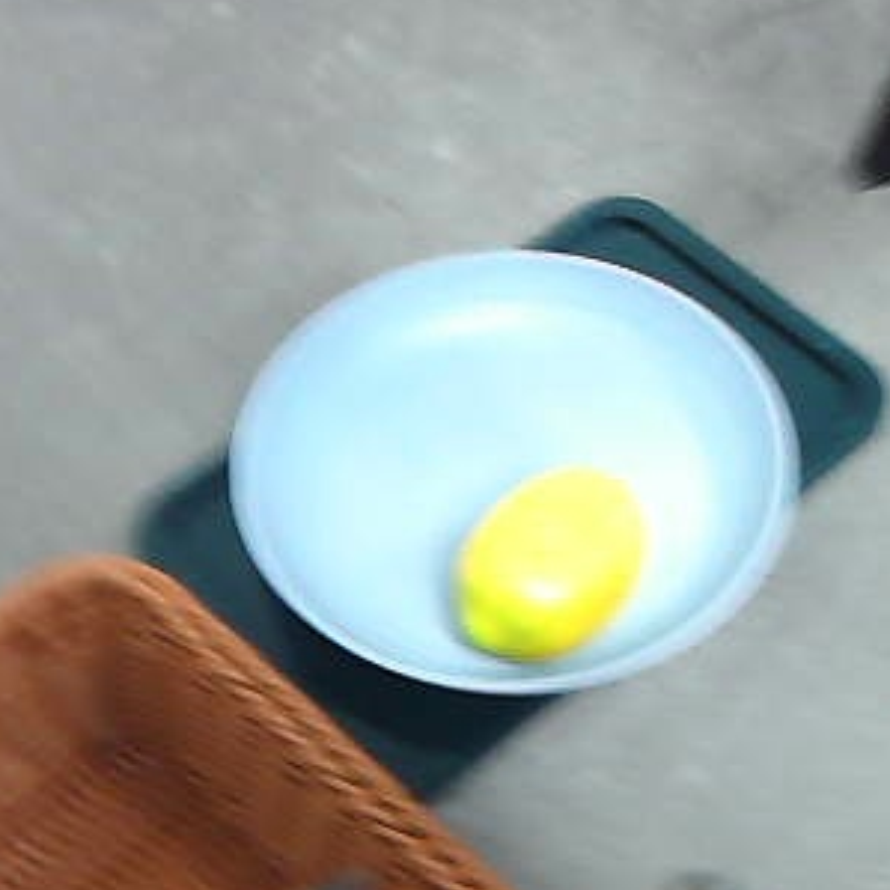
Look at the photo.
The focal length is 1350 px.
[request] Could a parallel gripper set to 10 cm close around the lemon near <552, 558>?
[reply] Yes
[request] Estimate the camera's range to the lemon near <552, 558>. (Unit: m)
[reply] 0.442 m
